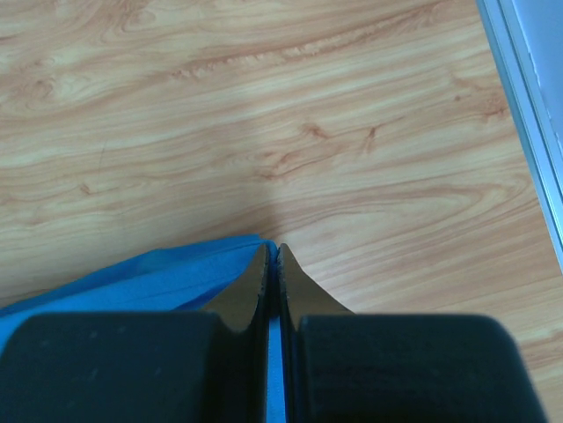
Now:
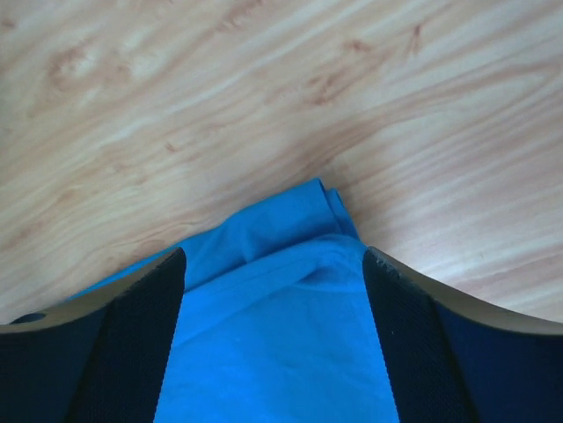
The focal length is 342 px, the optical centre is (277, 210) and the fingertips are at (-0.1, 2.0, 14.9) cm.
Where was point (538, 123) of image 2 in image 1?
[463, 240]
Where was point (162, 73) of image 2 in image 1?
[94, 102]
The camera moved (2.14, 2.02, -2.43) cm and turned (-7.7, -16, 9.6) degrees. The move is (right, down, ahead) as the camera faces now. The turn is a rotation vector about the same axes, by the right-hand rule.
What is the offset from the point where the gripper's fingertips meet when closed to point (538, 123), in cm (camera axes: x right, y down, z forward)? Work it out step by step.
Same point in image 1: (463, 240)
Lens distortion: small
Corrected for the turn = (463, 240) rotated by (7.7, 16, -9.6) degrees = (613, 147)
Disparity in x = 613 - 538 = 75 px
Pixels from centre = 613 - 277 = 336 px
Depth = (focal length * move right - pixels from centre * move ahead) / disparity = (342 * 2.14 - 336 * (-2.43)) / 75 = (731.88 - (-816.48)) / 75 = 1548.36 / 75 = 20.6 cm
Right of the camera ≈ 16.0 cm
Down from the camera ≈ -5.3 cm
From the fingertips = (right, down, depth) - fingertips = (16.0, -5.3, 20.6) - (-0.1, 2.0, 14.9) = (16.1, -7.3, 5.7) cm
Between the fingers? no
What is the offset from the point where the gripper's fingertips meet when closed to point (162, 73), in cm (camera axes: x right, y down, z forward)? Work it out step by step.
Same point in image 1: (94, 102)
Lens distortion: small
Corrected for the turn = (94, 102) rotated by (7.7, 16, -9.6) degrees = (180, 87)
Disparity in x = 180 - 162 = 18 px
Pixels from centre = 180 - 277 = -97 px
Depth = (focal length * move right - pixels from centre * move ahead) / disparity = (342 * 2.14 - (-97) * (-2.43)) / 18 = (731.88 - 235.71) / 18 = 496.17 / 18 = 27.6 cm
Right of the camera = (x - centre x) * depth / focal length = (162 - 277) * 27.6 / 342 = -9.3 cm
Down from the camera = (y - centre y) * depth / focal length = (73 - 210) * 27.6 / 342 = -11.1 cm
From the fingertips = (right, down, depth) - fingertips = (-9.3, -11.1, 27.6) - (-0.1, 2.0, 14.9) = (-9.2, -13.1, 12.7) cm
Between the fingers? no
